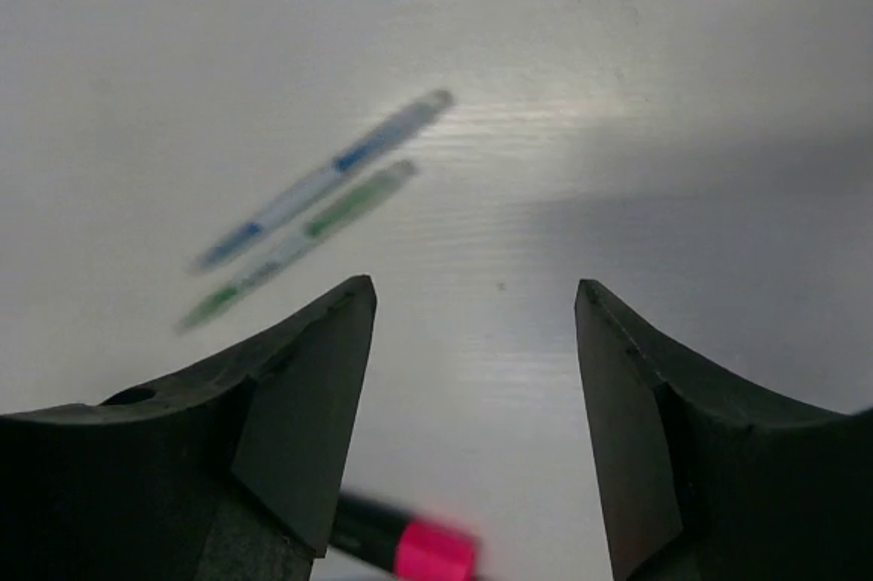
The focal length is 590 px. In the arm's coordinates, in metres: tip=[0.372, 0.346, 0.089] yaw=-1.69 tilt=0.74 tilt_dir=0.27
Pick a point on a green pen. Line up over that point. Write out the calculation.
Green pen: at (383, 184)
Spot straight below the gripper: (552, 228)
Gap right in the image ≈ -0.071 m
Gap up in the image ≈ 0.014 m
Image right, in the arm's axes = (cos(yaw), sin(yaw)) = (cos(-1.69), sin(-1.69)) = (-0.119, -0.993)
Image up, in the arm's axes = (-sin(yaw), cos(yaw)) = (0.993, -0.119)
Move = gap right × image right + gap up × image up = -0.071 × (-0.119, -0.993) + 0.014 × (0.993, -0.119) = (0.022, 0.069) m
Goal = tip + move = (0.372, 0.346) + (0.022, 0.069) = (0.394, 0.415) m
Length of the move = √(0.022² + 0.069²) = 0.072 m
Already lined up (within 0.02 m)? 0.072 ≥ 0.02, so no
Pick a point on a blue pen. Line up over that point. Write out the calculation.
Blue pen: at (416, 116)
Spot straight below the gripper: (552, 228)
Gap right in the image ≈ -0.056 m
Gap up in the image ≈ 0.042 m
Image right, in the arm's axes = (cos(yaw), sin(yaw)) = (cos(-1.69), sin(-1.69)) = (-0.119, -0.993)
Image up, in the arm's axes = (-sin(yaw), cos(yaw)) = (0.993, -0.119)
Move = gap right × image right + gap up × image up = -0.056 × (-0.119, -0.993) + 0.042 × (0.993, -0.119) = (0.048, 0.051) m
Goal = tip + move = (0.372, 0.346) + (0.048, 0.051) = (0.420, 0.397) m
Length of the move = √(0.048² + 0.051²) = 0.070 m
Already lined up (within 0.02 m)? 0.070 ≥ 0.02, so no
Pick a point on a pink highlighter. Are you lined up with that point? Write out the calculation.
Pink highlighter: at (423, 553)
Spot straight below the gripper: (552, 228)
Gap right in the image ≈ -0.052 m
Gap up in the image ≈ -0.149 m
Image right, in the arm's axes = (cos(yaw), sin(yaw)) = (cos(-1.69), sin(-1.69)) = (-0.119, -0.993)
Image up, in the arm's axes = (-sin(yaw), cos(yaw)) = (0.993, -0.119)
Move = gap right × image right + gap up × image up = -0.052 × (-0.119, -0.993) + (-0.149) × (0.993, -0.119) = (-0.142, 0.069) m
Goal = tip + move = (0.372, 0.346) + (-0.142, 0.069) = (0.230, 0.415) m
Length of the move = √((-0.142)² + 0.069²) = 0.158 m
Lined up (within 0.02 m)? 0.158 ≥ 0.02, so no
